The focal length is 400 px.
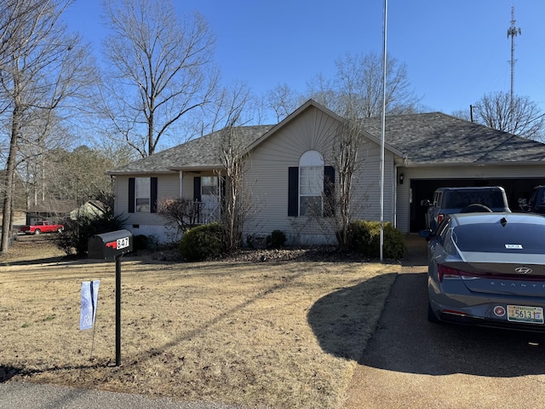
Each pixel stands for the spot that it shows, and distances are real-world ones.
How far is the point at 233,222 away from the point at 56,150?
1421 centimetres

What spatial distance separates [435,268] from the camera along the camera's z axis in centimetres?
493

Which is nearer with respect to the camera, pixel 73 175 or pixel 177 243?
pixel 177 243

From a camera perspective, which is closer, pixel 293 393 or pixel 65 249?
pixel 293 393

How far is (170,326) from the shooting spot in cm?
543

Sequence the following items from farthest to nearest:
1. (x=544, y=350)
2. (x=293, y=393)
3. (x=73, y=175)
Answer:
(x=73, y=175)
(x=544, y=350)
(x=293, y=393)

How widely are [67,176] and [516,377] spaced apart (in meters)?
26.6

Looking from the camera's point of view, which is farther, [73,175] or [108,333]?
[73,175]

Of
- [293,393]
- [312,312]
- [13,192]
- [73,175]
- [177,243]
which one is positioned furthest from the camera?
[73,175]

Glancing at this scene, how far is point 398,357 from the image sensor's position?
14.3 feet

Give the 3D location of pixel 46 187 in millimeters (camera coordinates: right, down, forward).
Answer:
(-13683, -1005, 24000)

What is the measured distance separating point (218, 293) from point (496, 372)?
4.83 m

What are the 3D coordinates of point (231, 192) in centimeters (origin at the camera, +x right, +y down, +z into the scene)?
(-130, -39, 1249)

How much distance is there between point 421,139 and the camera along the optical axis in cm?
1639

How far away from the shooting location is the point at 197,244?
41.1 feet

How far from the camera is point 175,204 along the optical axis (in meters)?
15.5

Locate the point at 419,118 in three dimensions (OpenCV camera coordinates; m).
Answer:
(6.94, -4.08, 18.73)

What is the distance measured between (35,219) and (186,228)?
27.2 meters

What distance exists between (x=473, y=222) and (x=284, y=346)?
10.0ft

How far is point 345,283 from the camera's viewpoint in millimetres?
8148

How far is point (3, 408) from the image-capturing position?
11.3 ft

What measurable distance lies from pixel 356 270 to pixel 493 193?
4560 millimetres

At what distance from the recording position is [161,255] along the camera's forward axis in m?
14.2
